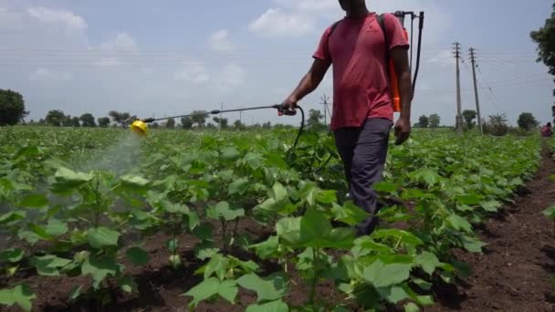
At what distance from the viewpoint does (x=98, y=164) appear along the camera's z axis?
5.10 meters

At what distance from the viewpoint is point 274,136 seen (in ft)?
14.8

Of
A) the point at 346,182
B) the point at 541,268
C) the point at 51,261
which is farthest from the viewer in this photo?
the point at 346,182

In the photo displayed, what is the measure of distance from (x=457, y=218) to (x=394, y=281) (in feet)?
4.22

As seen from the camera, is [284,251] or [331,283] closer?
[284,251]

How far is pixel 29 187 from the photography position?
7.68 ft

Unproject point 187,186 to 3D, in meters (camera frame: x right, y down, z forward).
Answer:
(-0.57, 0.19, 2.73)

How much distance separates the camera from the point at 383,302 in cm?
234

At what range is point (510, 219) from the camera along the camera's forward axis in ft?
16.1

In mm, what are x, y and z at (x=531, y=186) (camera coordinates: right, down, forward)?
(4466, 537, 7609)

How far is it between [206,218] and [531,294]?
102 inches

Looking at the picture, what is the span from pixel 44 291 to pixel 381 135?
230 cm

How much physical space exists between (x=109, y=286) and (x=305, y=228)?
1.68 meters

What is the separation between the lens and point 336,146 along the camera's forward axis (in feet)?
11.0

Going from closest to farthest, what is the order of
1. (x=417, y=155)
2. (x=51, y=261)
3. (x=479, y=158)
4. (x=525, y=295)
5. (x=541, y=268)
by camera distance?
(x=51, y=261), (x=525, y=295), (x=541, y=268), (x=417, y=155), (x=479, y=158)

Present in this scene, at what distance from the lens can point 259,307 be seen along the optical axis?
4.56 feet

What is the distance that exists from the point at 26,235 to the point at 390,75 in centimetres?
237

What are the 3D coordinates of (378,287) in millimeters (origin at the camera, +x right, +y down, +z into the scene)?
(336, 440, 1443)

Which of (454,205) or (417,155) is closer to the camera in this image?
(454,205)

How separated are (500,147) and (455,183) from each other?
958 cm

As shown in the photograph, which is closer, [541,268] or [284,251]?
[284,251]

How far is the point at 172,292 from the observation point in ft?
8.61

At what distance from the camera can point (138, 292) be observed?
2.57 metres
